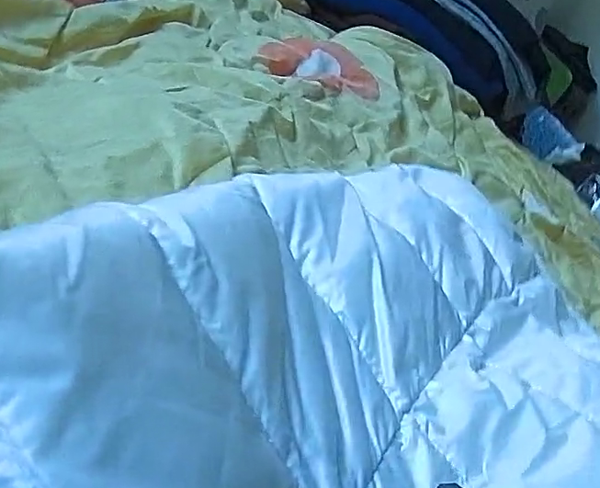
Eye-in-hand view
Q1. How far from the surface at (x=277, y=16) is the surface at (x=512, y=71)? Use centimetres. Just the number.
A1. 26.5

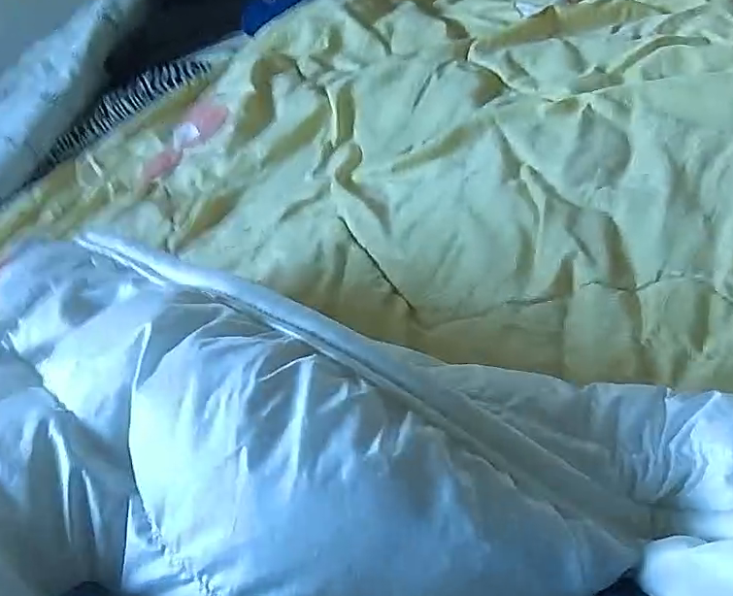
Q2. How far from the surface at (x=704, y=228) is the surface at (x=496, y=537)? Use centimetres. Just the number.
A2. 15.2

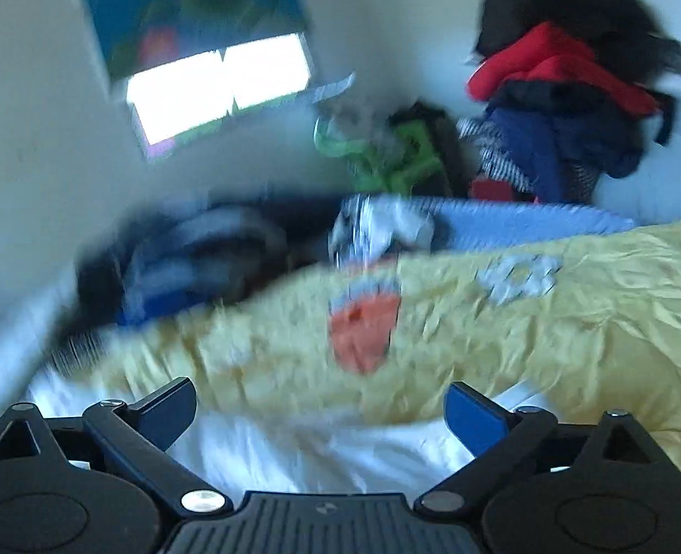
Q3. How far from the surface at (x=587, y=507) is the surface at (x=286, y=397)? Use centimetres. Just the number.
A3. 33.0

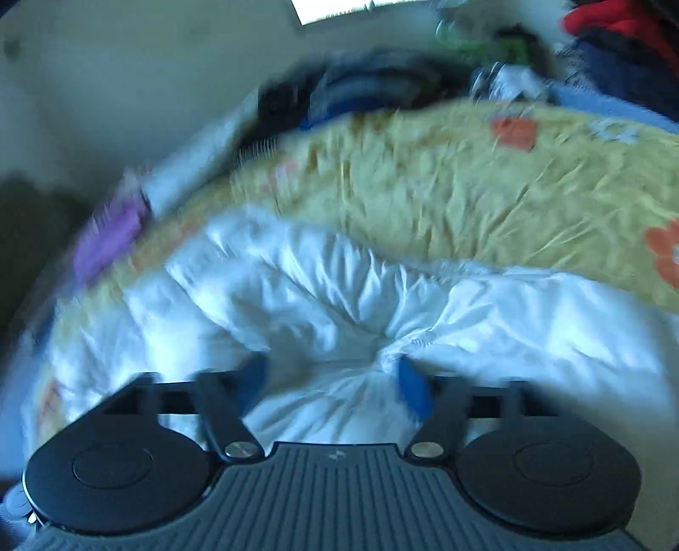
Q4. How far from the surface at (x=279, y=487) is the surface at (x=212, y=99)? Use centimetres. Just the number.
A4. 212.0

